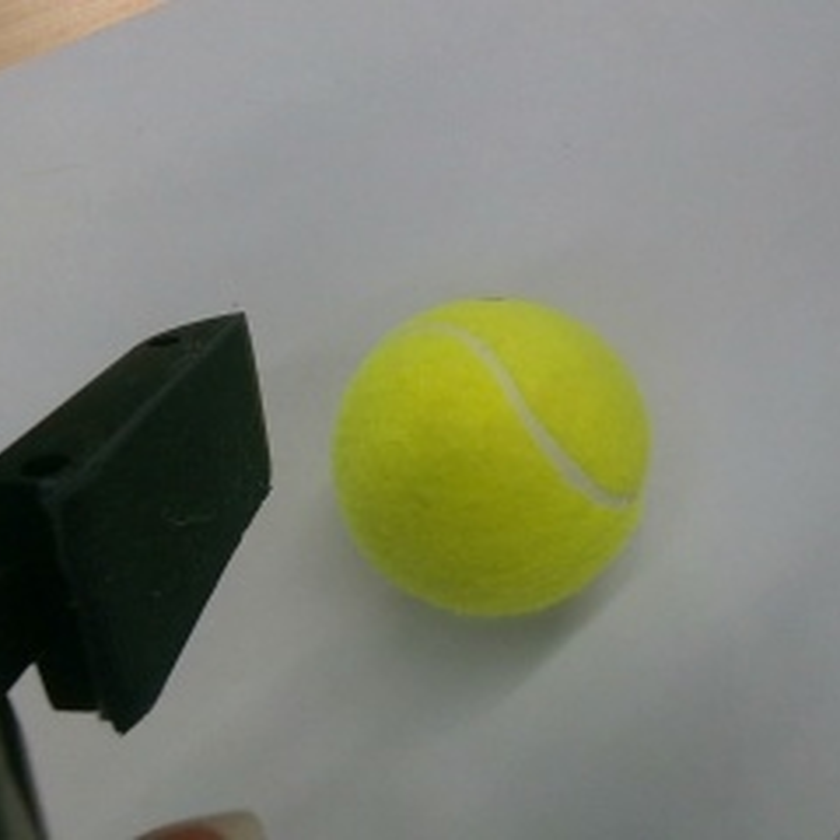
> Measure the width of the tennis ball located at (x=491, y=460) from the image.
6.1 centimetres.
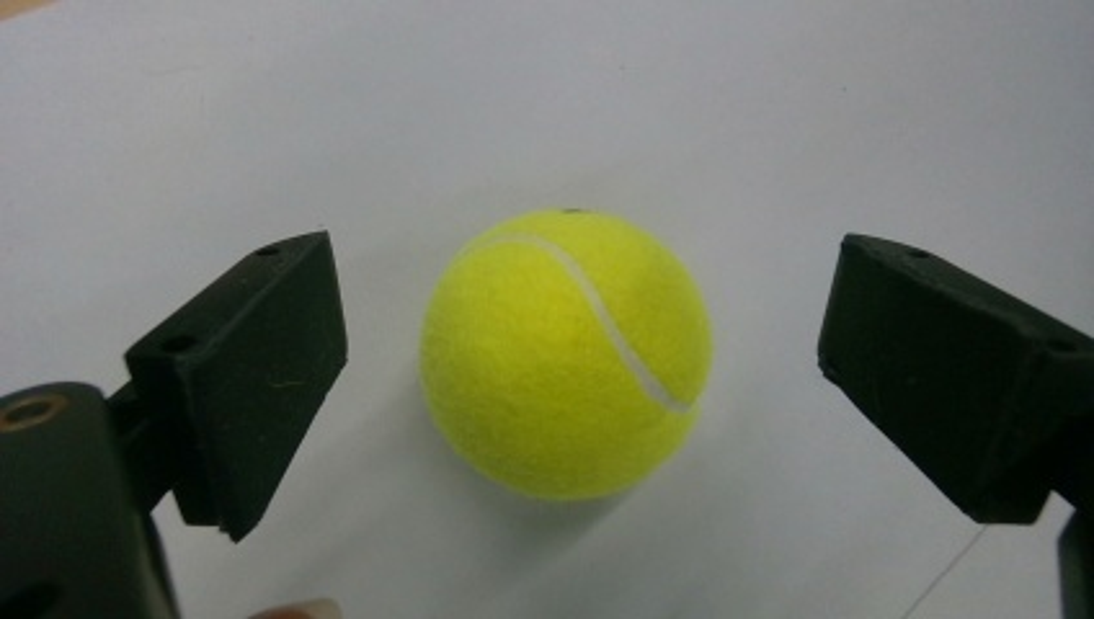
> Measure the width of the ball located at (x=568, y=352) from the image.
6.0 centimetres.
